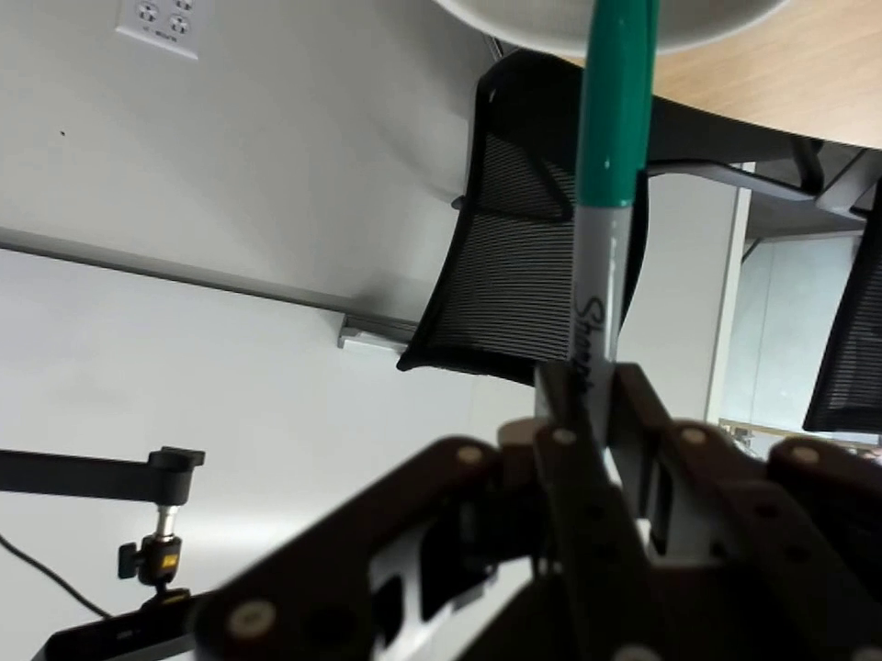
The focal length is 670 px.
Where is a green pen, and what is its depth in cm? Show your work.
Location: (620, 51)
Edges: (574, 217), (630, 221)
Size in pixels = √((630 - 574)² + (221 - 217)²) = 56 px
Real size ≈ 1.2 cm
Depth = focal length × real size / size in pixels = 670 × 1.2 / 56 = 14.4 cm
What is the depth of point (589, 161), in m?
0.148
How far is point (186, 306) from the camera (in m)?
1.071
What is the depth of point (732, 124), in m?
0.945
